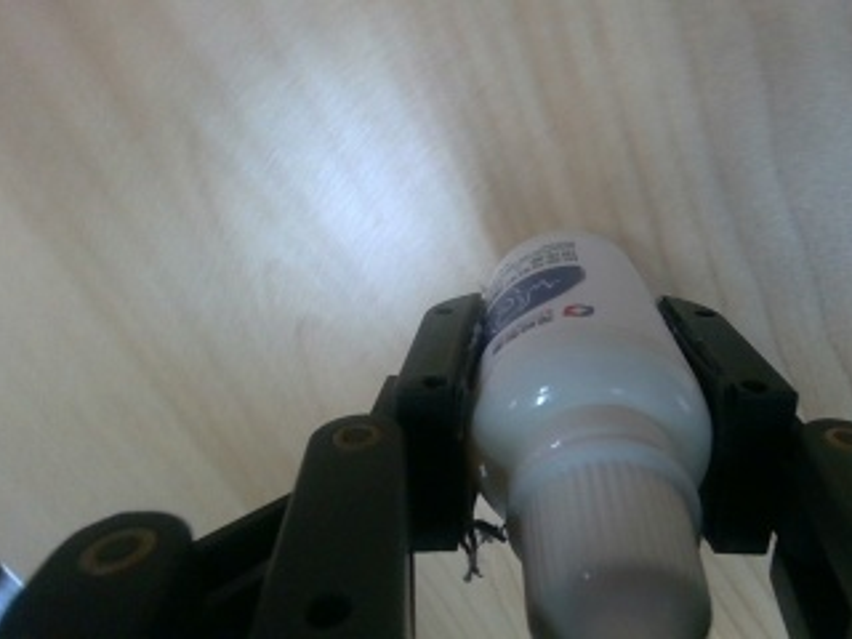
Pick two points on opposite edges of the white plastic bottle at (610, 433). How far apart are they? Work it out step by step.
Actual size ≈ 3.1 cm
Opposite edges: (472, 433), (709, 433)
Size in the image = 709 - 472 = 237 px
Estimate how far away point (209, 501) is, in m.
0.159
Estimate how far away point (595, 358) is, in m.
0.073
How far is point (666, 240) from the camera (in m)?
0.128
